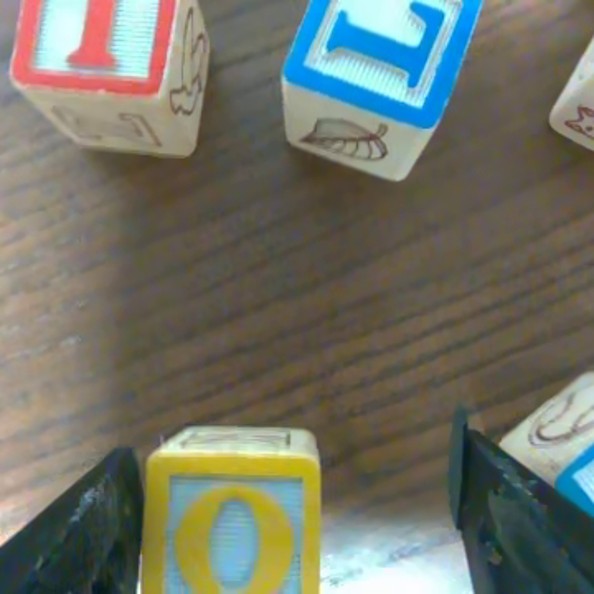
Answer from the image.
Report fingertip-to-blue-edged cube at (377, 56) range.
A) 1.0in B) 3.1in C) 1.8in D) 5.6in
B
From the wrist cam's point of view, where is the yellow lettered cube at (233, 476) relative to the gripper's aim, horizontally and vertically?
Left 0.3in, up 0.3in.
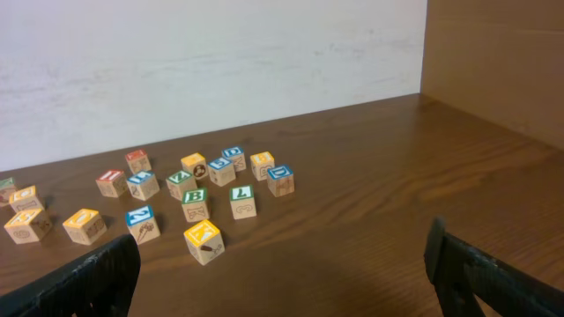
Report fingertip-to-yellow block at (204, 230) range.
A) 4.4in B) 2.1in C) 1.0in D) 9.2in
D
